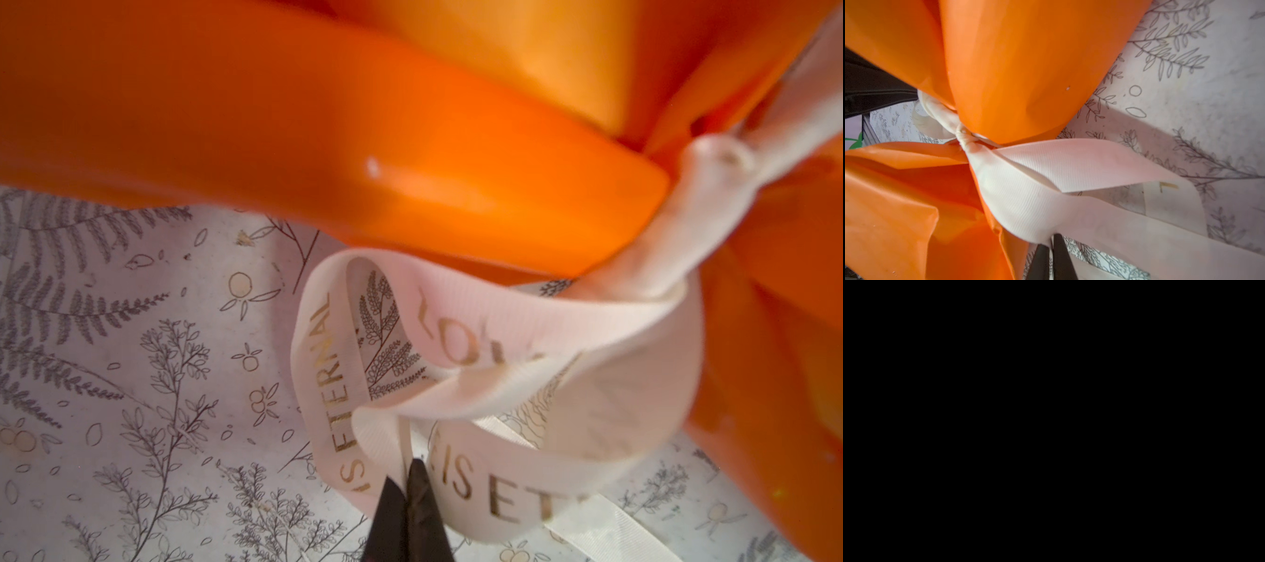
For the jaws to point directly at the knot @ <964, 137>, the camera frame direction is up.
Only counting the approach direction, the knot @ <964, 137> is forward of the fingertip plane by 21 mm.
